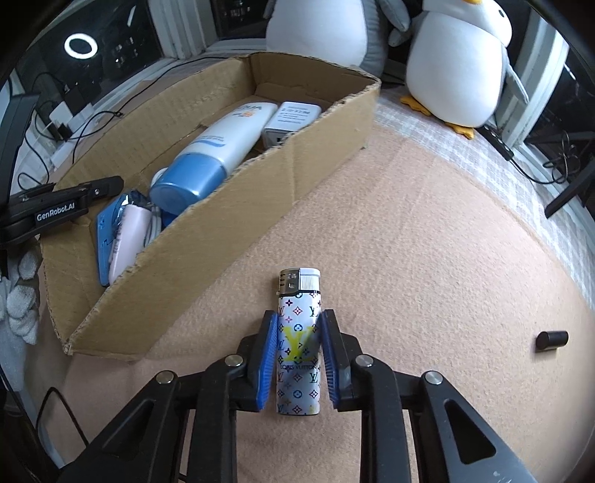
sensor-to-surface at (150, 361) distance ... 118 mm
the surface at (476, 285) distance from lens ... 130 mm
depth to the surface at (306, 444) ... 99 mm
